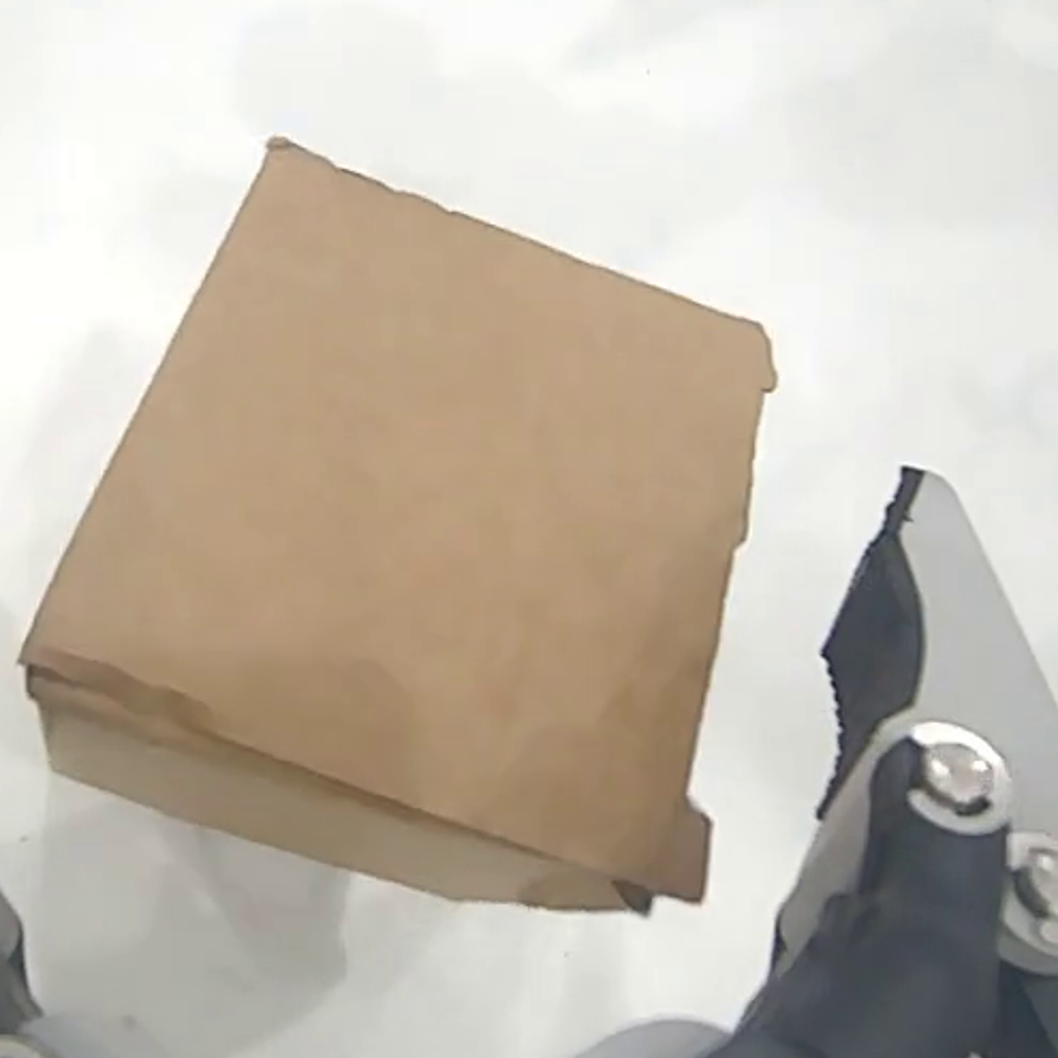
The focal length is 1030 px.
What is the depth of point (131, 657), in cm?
10.8
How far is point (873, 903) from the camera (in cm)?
7.7
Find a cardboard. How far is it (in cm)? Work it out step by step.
Pixel: (392, 580)
Endpoints: (125, 438), (711, 665)
Size in the image = sqrt((711 - 125)^2 + (665 - 438)^2) = 628 px
Actual size: about 7.4 cm
Depth = focal length * actual size / size in the image = 1030 * 7.4 / 628 = 12.1 cm
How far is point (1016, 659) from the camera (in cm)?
9.5
